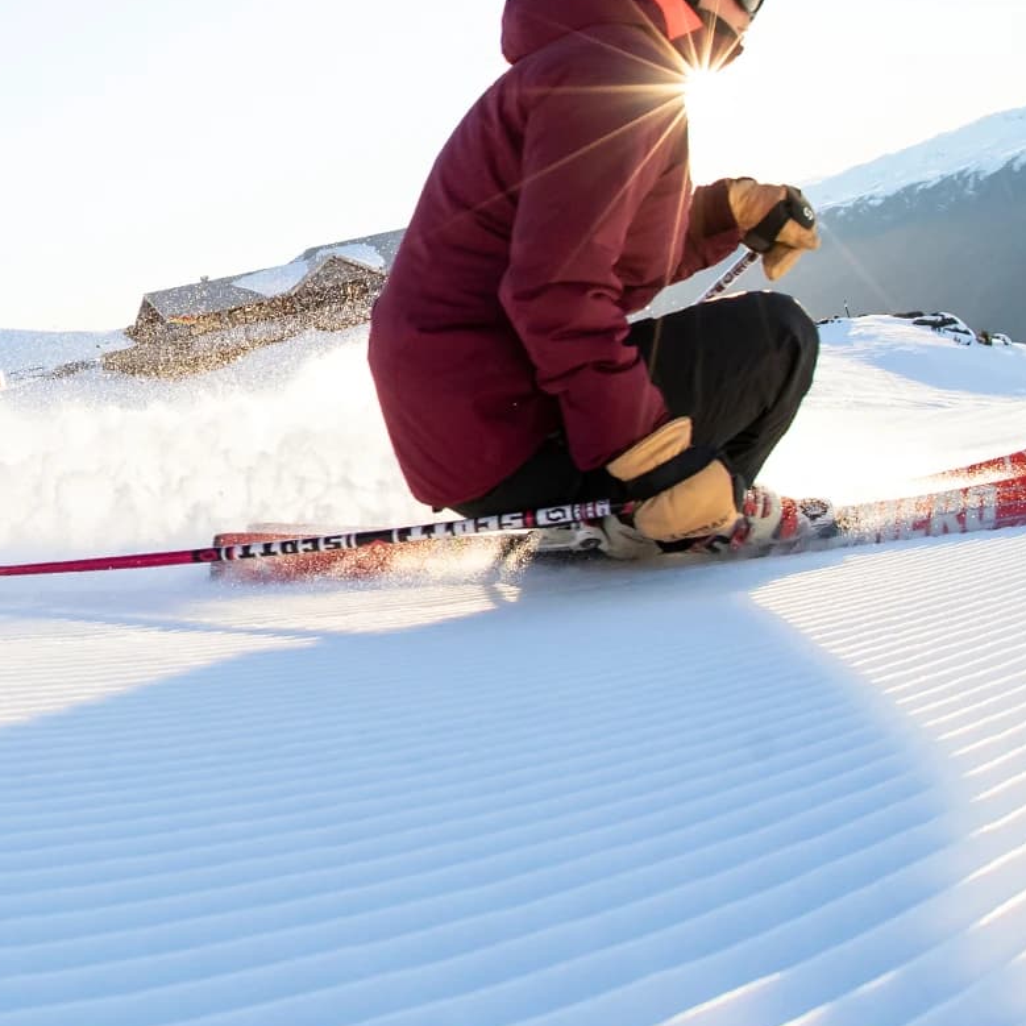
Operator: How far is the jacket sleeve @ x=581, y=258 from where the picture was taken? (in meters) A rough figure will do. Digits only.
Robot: 1.67
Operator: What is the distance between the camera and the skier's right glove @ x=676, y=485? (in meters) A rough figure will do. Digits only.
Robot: 1.83
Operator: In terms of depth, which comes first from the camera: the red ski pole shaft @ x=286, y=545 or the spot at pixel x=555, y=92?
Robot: spot at pixel x=555, y=92
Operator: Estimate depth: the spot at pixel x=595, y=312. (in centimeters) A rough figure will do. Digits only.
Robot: 170
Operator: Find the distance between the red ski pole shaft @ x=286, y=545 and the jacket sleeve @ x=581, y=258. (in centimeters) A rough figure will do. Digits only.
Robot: 74
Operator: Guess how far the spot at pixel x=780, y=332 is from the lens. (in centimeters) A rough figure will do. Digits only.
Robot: 199
